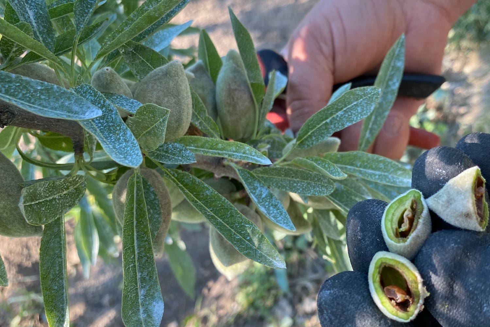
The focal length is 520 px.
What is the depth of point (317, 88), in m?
0.284
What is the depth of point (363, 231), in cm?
17.6
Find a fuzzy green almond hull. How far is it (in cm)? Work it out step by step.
Location: (235, 100)
Opposite edges: (229, 50), (241, 141)
Apparent size = √((241 − 229)² + (141 − 50)²) = 92 px
Real size ≈ 3.9 cm
Distance = focal length × real size / apparent size = 520 × 3.9 / 92 = 22.0 cm
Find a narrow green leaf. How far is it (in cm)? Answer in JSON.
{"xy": [139, 268], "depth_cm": 18.0}
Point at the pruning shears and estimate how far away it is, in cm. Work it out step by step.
Location: (404, 90)
Opposite edges: (264, 79), (430, 94)
Apparent size = √((430 − 264)² + (94 − 79)²) = 167 px
Real size ≈ 10.1 cm
Distance = focal length × real size / apparent size = 520 × 10.1 / 167 = 31.4 cm
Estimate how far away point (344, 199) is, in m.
0.220
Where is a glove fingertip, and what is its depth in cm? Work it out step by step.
Location: (364, 232)
Opposite edges: (359, 271), (369, 199)
Apparent size = √((369 − 359)² + (271 − 199)²) = 73 px
Real size ≈ 2.5 cm
Distance = focal length × real size / apparent size = 520 × 2.5 / 73 = 17.8 cm
